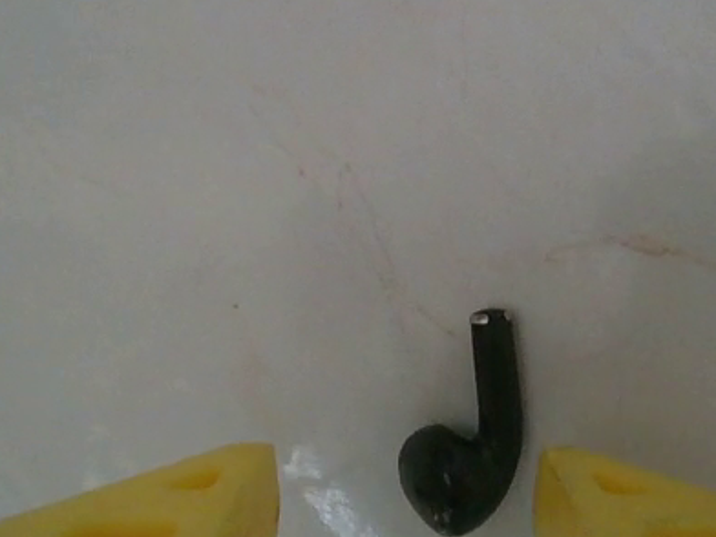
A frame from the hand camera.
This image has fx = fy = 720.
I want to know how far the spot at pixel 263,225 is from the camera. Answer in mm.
around 123 mm
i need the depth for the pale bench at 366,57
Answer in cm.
around 11.3 cm
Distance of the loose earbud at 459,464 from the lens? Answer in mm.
around 103 mm
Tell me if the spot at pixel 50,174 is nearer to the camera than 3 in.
nope
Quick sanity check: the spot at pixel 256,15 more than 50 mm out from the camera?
yep
